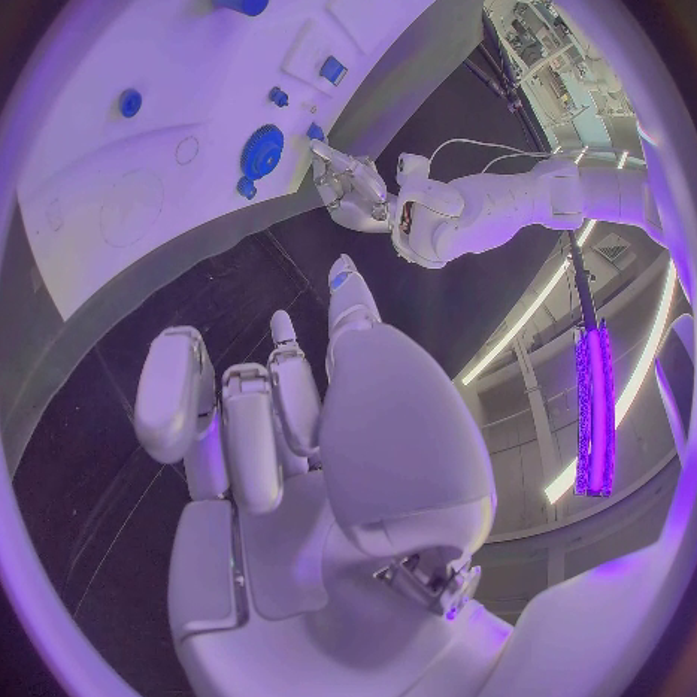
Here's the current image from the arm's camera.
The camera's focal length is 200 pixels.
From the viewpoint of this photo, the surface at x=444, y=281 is 103.8 centimeters away.
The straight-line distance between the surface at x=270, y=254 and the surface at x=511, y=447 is 322.7 centimeters.
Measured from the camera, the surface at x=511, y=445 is 212.8 centimeters away.
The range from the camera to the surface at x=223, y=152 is 14.6 centimeters.
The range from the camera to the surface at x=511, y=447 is 212.3 centimeters.
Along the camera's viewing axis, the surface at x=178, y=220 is 15.4 centimeters out.
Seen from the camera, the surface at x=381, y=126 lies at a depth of 39.7 centimeters.
